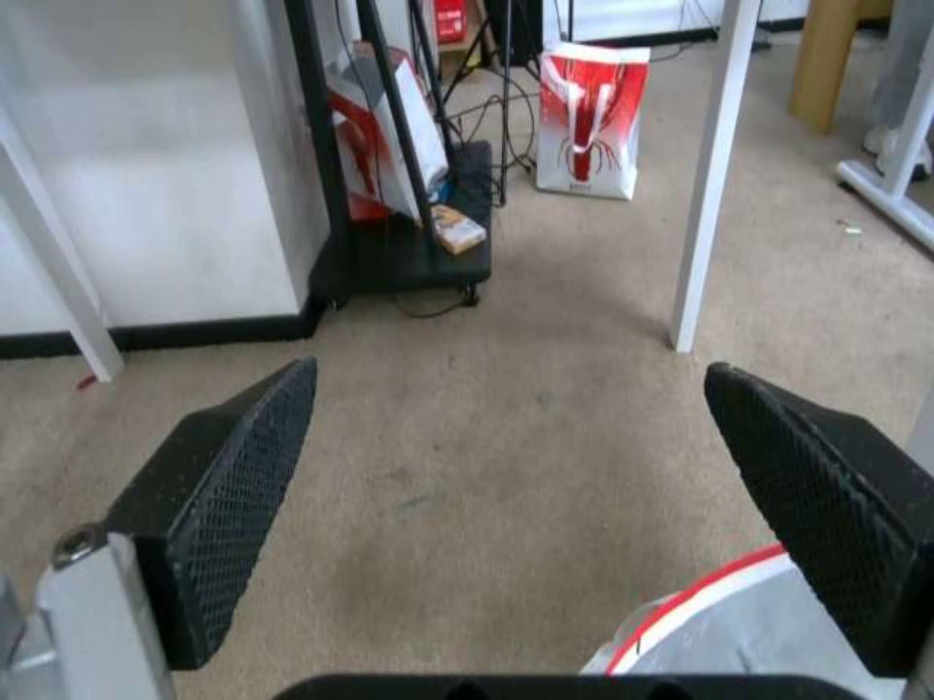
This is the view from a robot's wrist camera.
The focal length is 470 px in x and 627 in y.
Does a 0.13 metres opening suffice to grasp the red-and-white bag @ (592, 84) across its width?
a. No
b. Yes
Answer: a.
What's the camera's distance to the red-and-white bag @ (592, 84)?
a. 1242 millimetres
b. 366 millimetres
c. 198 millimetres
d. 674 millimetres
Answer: a.
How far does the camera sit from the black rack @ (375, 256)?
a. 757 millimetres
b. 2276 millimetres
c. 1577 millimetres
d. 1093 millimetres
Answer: d.
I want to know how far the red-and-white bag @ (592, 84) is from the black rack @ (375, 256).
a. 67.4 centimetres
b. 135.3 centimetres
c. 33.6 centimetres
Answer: a.
